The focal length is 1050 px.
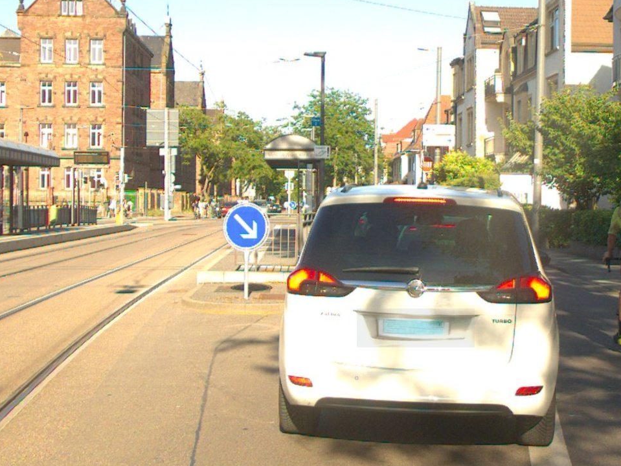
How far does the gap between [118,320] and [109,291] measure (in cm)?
441

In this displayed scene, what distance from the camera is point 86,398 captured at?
27.5ft

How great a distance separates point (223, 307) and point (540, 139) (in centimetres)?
2192

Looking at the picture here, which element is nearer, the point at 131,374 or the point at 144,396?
the point at 144,396

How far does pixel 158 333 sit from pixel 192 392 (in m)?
3.78

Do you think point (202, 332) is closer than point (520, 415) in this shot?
No

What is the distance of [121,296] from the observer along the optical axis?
17.0 m

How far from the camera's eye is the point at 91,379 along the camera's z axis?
30.6 ft

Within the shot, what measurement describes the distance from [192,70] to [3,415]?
27.4 meters

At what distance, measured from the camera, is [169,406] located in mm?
7924

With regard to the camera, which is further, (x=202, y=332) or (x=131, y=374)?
(x=202, y=332)

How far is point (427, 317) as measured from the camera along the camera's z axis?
6.25 meters

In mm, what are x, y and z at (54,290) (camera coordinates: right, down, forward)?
(-4334, 928, 18025)

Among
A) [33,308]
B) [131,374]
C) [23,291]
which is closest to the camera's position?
[131,374]

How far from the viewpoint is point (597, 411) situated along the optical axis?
8.03m

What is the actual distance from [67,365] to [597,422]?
16.4ft

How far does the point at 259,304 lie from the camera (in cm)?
1477

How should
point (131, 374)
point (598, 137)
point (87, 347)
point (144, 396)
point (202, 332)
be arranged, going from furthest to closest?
point (598, 137) → point (202, 332) → point (87, 347) → point (131, 374) → point (144, 396)

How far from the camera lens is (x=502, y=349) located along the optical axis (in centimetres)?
622

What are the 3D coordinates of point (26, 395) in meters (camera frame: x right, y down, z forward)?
(-2.30, 1.26, 8.68)

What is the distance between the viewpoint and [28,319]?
13757 millimetres

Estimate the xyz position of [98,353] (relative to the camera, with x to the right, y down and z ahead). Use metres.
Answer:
(-2.14, 1.16, 10.77)

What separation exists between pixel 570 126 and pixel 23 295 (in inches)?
703
